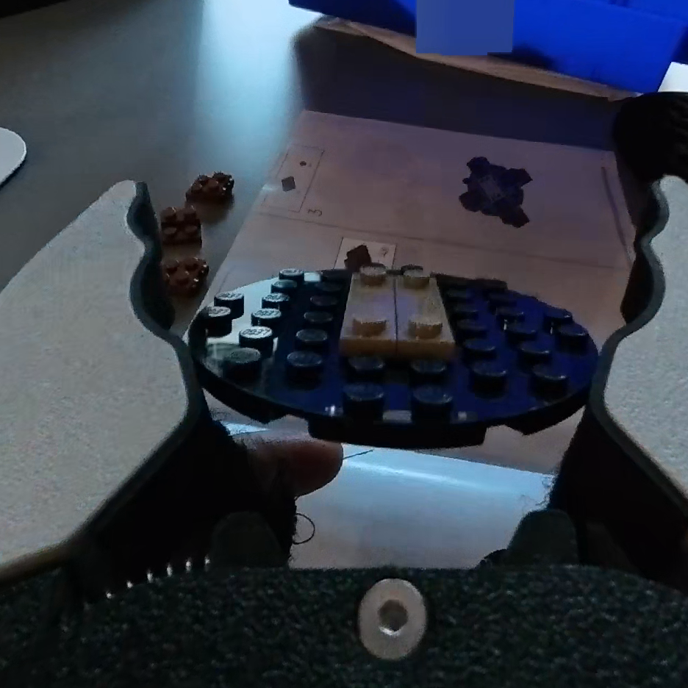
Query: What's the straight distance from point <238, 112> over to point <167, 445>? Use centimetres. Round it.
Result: My estimate is 28 centimetres.
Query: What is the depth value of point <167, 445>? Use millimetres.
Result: Maybe 75 millimetres.
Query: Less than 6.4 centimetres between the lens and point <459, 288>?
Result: No.
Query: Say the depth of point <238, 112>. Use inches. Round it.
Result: Point <238, 112> sits about 12 inches away.
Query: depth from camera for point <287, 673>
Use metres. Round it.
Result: 0.05 metres, roughly.
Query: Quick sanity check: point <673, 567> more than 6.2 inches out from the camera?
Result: No.
